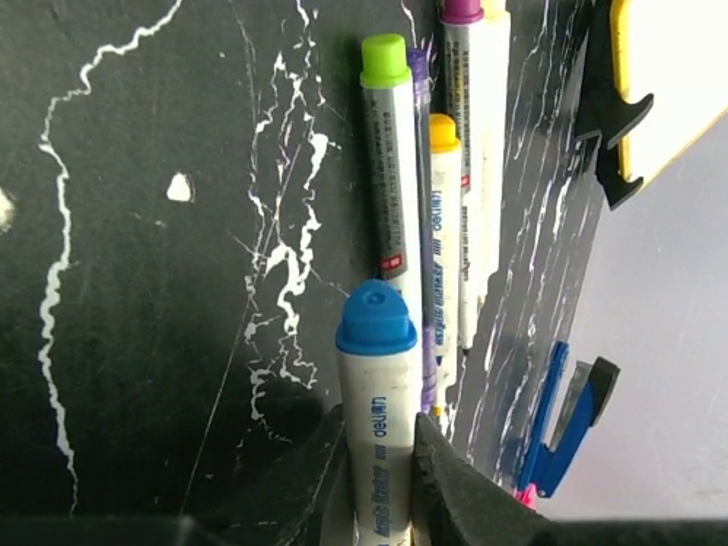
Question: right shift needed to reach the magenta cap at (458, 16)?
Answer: yes

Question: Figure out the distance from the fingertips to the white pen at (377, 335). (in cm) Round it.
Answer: About 5 cm from the white pen at (377, 335).

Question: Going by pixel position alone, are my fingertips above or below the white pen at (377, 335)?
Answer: In the picture, the fingertips are below the white pen at (377, 335).

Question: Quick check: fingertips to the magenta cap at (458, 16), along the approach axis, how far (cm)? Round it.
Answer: 7 cm more.

